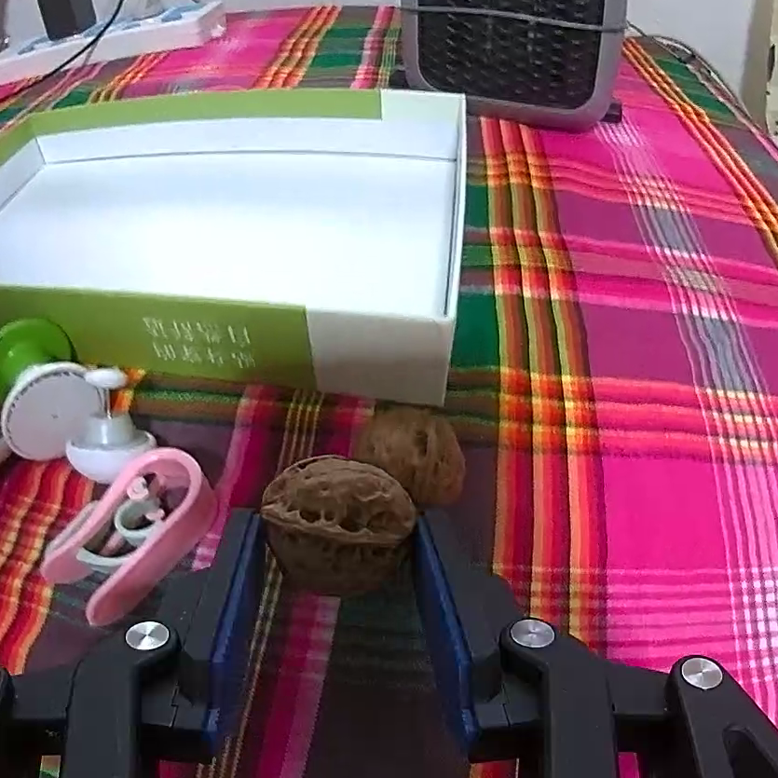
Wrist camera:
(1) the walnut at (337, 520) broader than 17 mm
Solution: Yes.
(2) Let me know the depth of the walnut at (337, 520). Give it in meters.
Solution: 0.106 m.
